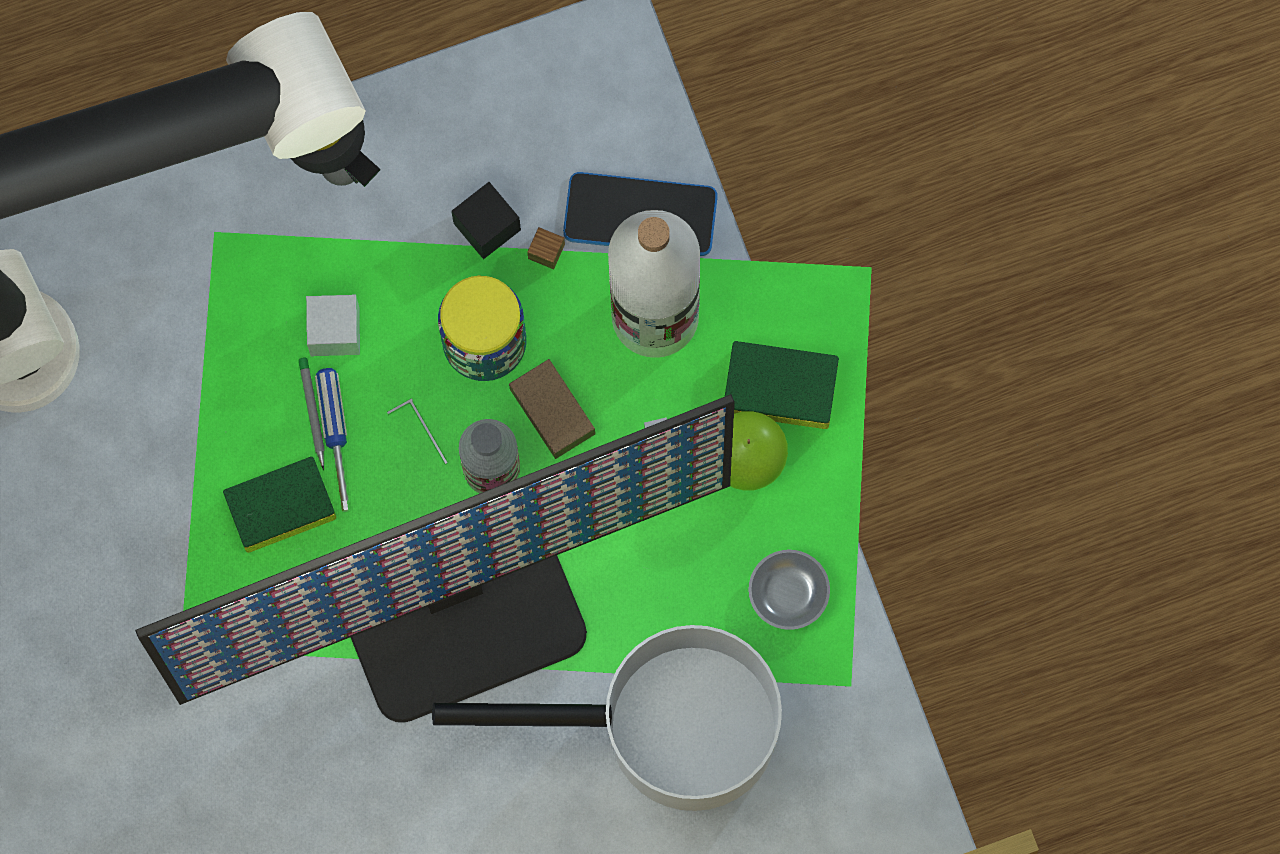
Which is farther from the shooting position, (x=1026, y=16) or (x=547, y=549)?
(x=1026, y=16)

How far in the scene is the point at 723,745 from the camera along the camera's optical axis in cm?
452.6

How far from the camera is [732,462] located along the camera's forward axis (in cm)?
452.7

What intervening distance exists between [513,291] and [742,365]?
0.794 ft

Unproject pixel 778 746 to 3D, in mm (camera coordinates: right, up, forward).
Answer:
(136, -314, 4530)

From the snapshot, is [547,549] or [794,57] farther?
[794,57]

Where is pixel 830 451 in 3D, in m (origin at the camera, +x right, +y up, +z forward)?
(0.190, -0.024, 4.596)

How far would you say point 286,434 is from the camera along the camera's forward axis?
4.605m

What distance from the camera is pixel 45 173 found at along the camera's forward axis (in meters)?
4.087

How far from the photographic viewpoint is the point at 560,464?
4.129 meters

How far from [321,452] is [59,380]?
0.886ft

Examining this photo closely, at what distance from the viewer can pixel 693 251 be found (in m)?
4.391

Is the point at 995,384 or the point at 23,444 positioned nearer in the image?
the point at 23,444

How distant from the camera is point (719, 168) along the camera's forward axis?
18.141 ft

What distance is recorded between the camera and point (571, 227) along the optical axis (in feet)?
15.233

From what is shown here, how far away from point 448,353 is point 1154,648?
119.2 centimetres

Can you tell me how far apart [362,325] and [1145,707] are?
1224 millimetres
